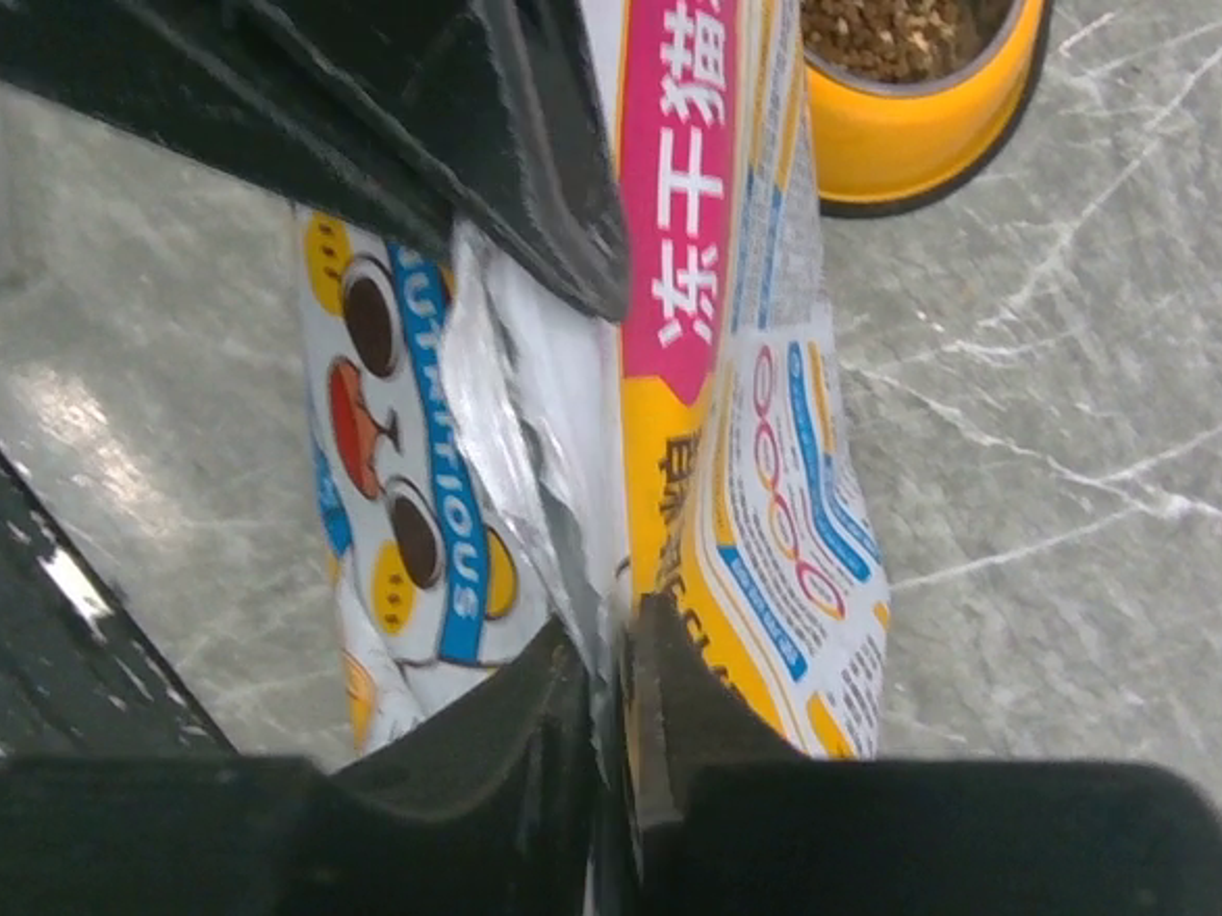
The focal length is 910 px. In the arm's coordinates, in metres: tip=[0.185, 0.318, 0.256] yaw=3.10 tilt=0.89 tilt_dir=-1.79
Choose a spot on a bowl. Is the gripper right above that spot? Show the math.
Bowl: pixel (921, 146)
Going straight down, the gripper lands at: (618, 608)
Gap right in the picture ~ 0.177 m
Gap up in the picture ~ 0.175 m
Picture right, in the arm's axes = (cos(yaw), sin(yaw)) = (cos(3.10), sin(3.10)) = (-0.999, 0.042)
Picture up, in the arm's axes = (-sin(yaw), cos(yaw)) = (-0.042, -0.999)
Move = gap right * picture right + gap up * picture up = 0.177 * (-0.999, 0.042) + 0.175 * (-0.042, -0.999) = (-0.184, -0.167) m
New position = tip + move = (0.185, 0.318) + (-0.184, -0.167) = (0.001, 0.151) m
Distance to move = sqrt((-0.184)**2 + (-0.167)**2) = 0.248 m
Lined up (within 0.02 m)? 0.248 >= 0.02, so no
